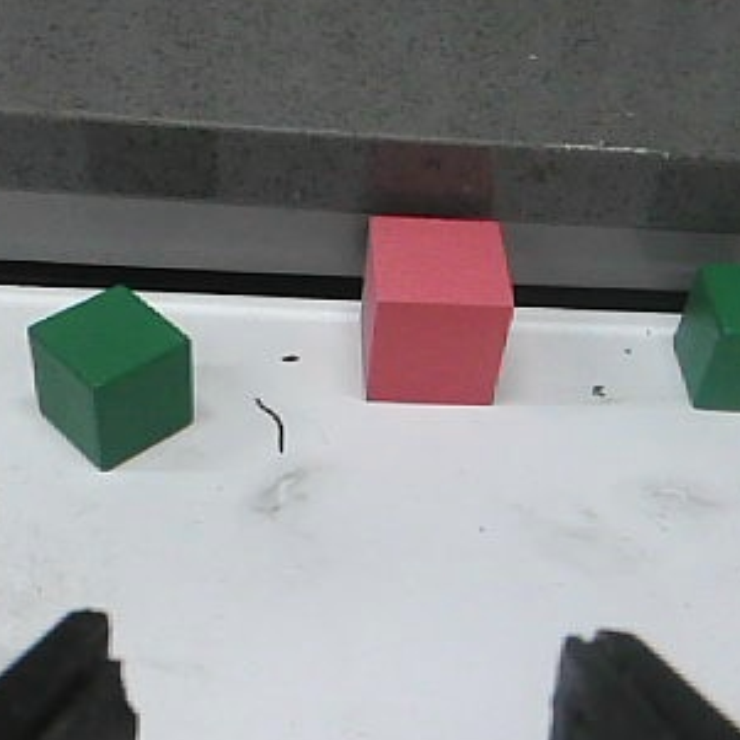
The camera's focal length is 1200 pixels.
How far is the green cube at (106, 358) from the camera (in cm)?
49.5
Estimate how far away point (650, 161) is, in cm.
54.0
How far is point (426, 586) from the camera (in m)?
0.47
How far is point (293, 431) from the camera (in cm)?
52.9
